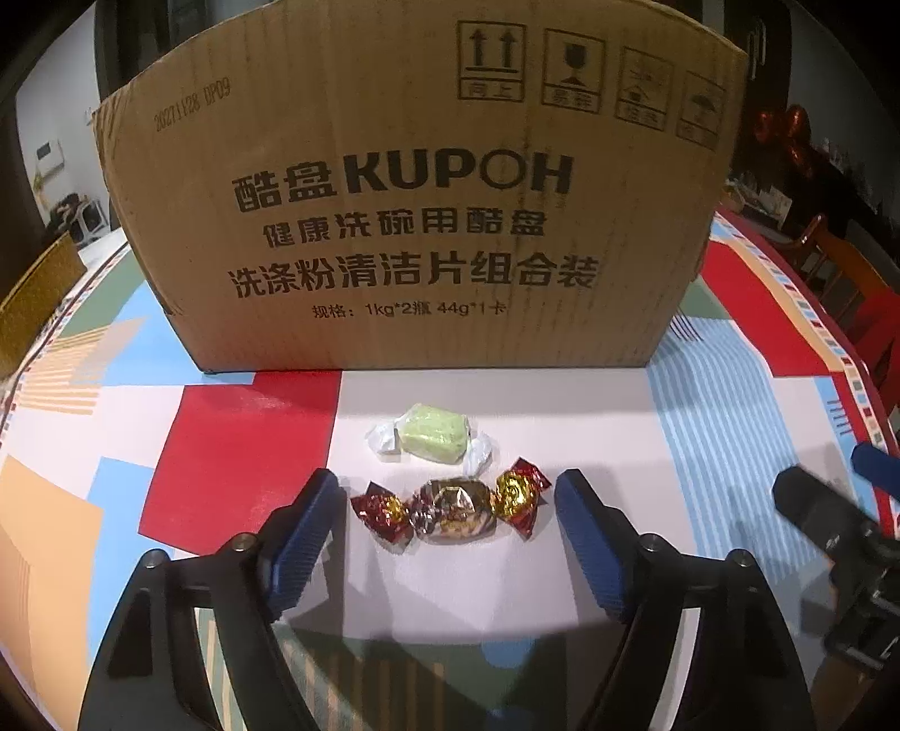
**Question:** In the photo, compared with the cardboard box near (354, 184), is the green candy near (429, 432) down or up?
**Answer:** down

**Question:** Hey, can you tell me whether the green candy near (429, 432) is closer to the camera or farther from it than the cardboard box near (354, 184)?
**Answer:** farther

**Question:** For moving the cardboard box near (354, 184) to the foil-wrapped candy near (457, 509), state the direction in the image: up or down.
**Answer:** down

